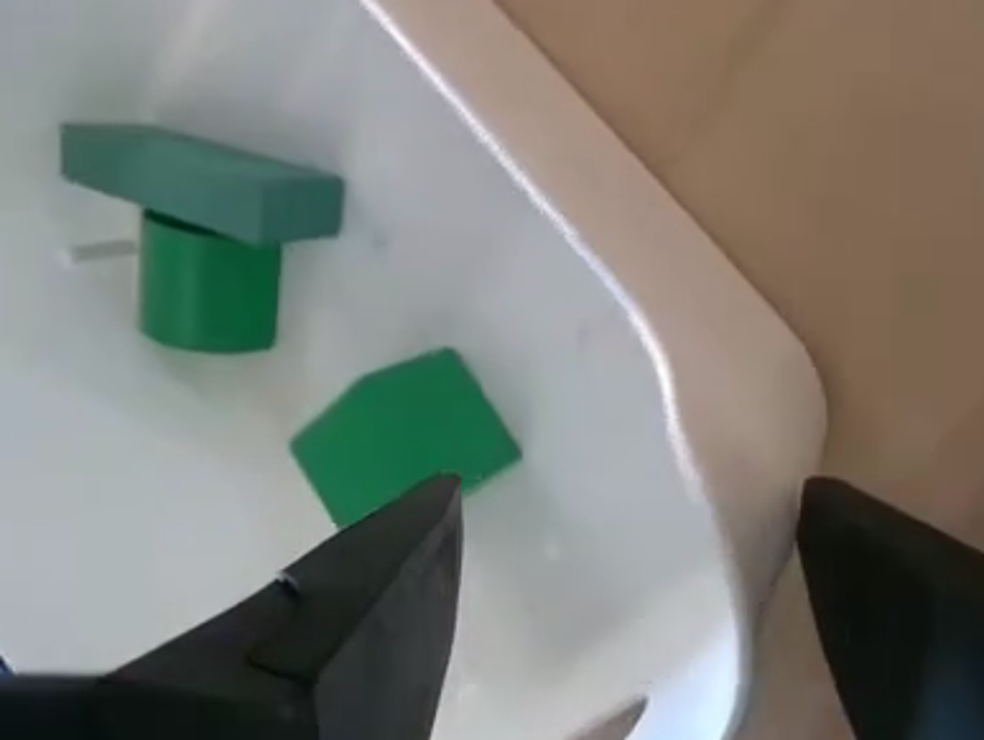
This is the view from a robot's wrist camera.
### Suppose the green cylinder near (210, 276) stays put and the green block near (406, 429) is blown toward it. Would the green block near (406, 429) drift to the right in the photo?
no

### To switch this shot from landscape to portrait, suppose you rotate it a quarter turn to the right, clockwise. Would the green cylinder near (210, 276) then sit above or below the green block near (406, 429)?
above

